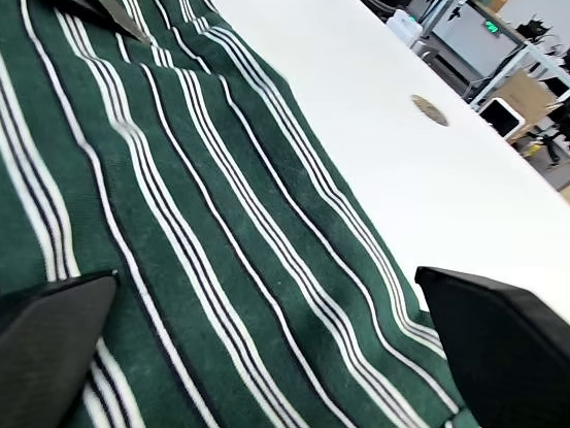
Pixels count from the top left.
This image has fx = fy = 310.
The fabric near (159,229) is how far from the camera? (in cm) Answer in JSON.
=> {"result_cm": 11.8}
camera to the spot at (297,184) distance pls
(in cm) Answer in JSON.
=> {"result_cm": 17.0}
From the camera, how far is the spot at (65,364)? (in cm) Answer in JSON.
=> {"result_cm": 6.5}
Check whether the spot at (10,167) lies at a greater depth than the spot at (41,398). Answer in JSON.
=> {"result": true}
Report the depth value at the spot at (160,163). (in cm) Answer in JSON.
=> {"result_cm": 13.7}
